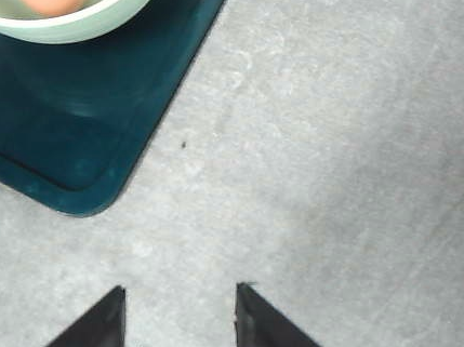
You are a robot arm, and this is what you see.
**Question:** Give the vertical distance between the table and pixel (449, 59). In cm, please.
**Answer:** 0.0 cm.

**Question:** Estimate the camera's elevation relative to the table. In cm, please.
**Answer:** 25.1 cm.

